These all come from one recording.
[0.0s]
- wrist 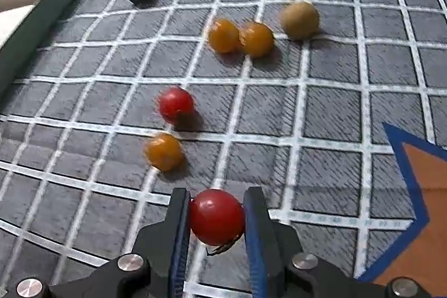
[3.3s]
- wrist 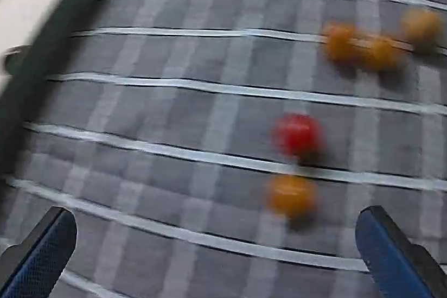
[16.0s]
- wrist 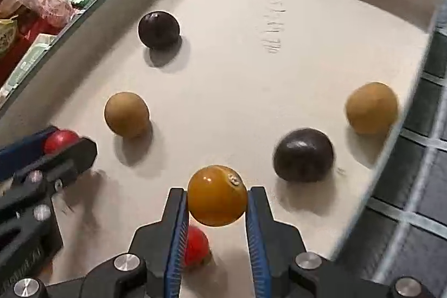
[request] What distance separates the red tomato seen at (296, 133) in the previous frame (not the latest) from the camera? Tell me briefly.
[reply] About 153 mm.
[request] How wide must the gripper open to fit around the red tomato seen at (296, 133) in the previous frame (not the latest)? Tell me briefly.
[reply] Maybe 20 mm.
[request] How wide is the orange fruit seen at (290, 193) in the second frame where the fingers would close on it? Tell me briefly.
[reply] Close to 21 mm.
